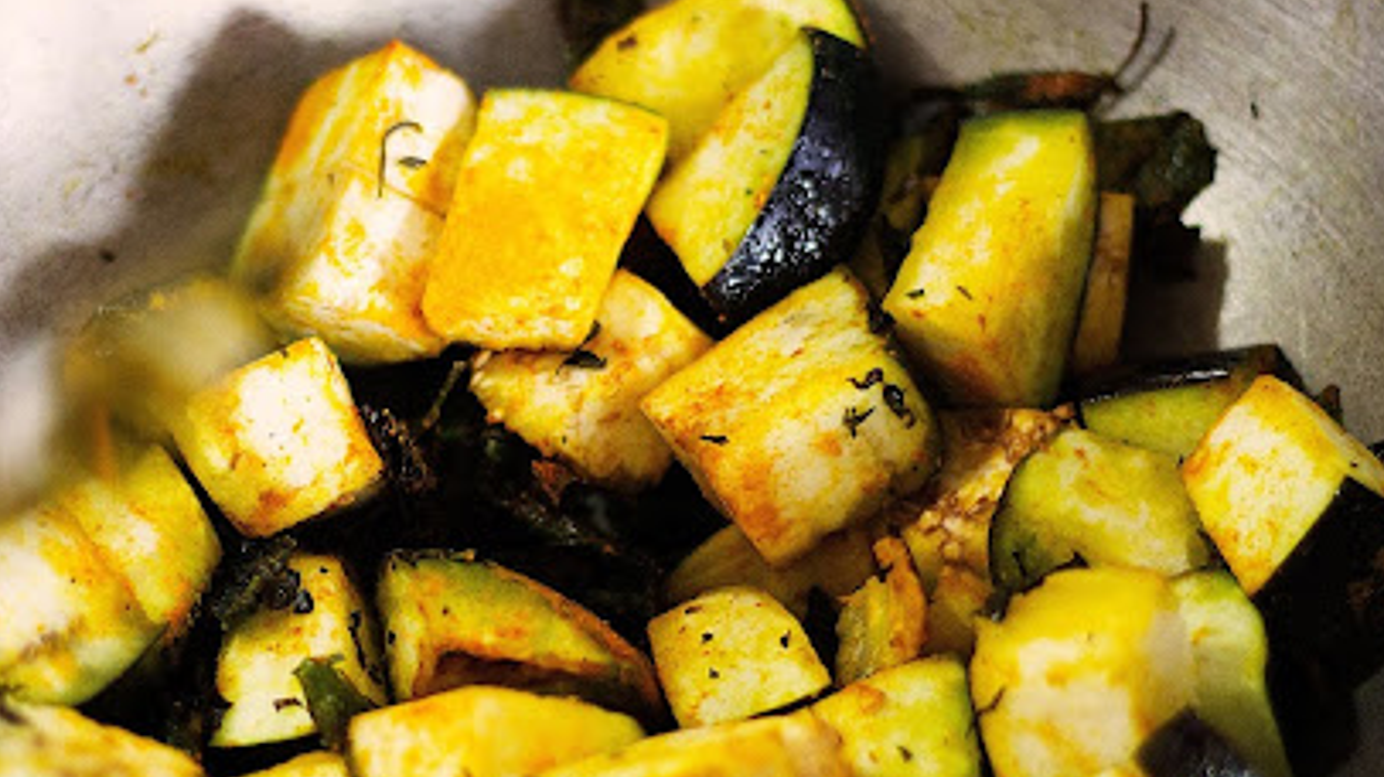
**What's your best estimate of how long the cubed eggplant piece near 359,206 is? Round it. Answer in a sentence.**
Based on the photo, the length of the cubed eggplant piece near 359,206 is estimated at 4cm.

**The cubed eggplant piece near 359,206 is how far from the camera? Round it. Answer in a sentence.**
The image puts the cubed eggplant piece near 359,206 at a depth of 27cm.

